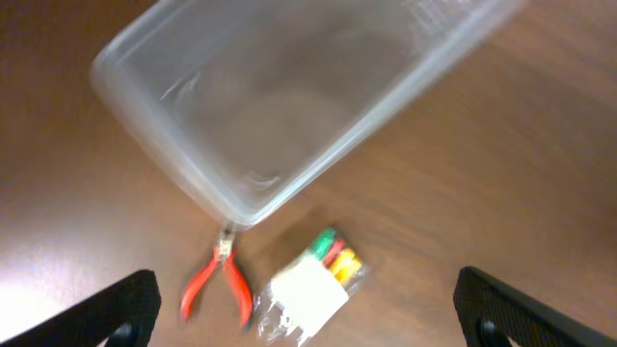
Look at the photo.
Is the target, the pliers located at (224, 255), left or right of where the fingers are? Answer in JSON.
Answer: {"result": "left"}
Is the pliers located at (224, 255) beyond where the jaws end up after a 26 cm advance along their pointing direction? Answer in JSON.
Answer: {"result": false}
